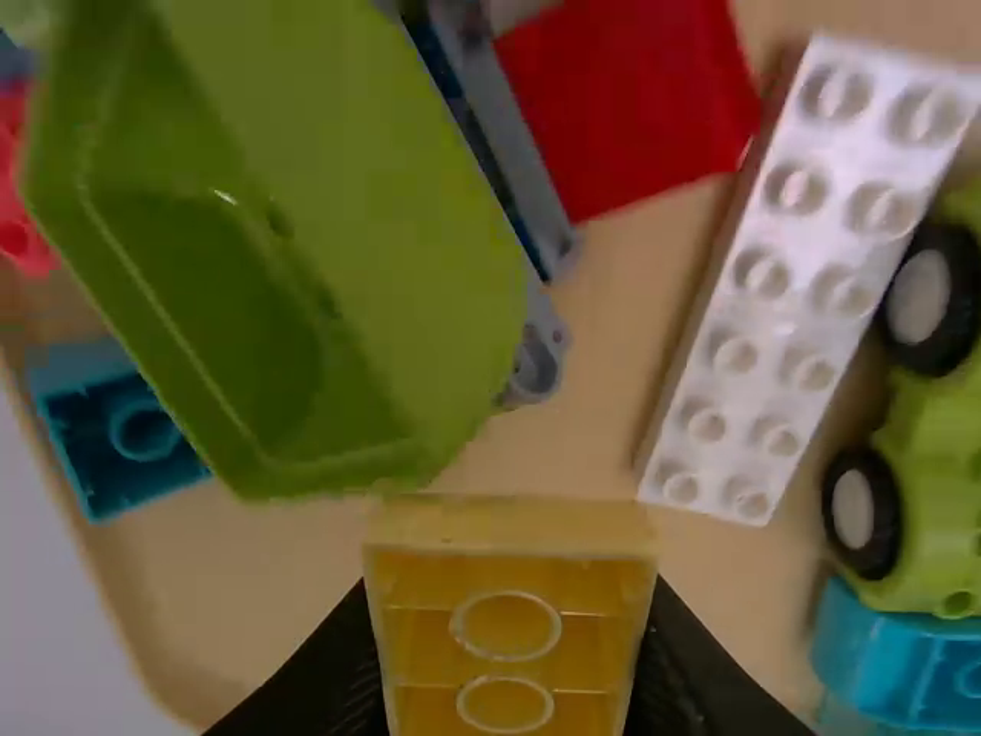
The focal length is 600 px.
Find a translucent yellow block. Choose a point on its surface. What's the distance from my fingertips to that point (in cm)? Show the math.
Where the fingertips would meet: pixel (506, 591), depth ~ 9.5 cm
Translucent yellow block: pixel (514, 621), depth ~ 6.8 cm
Ahead = object depth - fingertip depth = 6.8 - 9.5 = -2.7 cm
Right of the fingertips ~ 0.1 cm
Down from the fingertips ~ -0.6 cm
Straight-line distance = sqrt(ahead**2 + right**2 + down**2) = sqrt((-2.7)**2 + 0.1**2 + (-0.6)**2) = 2.8 cm
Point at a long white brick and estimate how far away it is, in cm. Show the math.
Location: (790, 276)
Opposite edges: (714, 517), (902, 57)
Span in the image = sqrt((902 - 714)**2 + (517 - 57)**2) = 497 px
Real span ~ 9.4 cm
Distance from the camera = focal length * real span / span in the image = 600 * 9.4 / 497 = 11.3 cm
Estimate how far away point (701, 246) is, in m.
0.119
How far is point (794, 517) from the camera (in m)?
0.148
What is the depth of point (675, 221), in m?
0.117
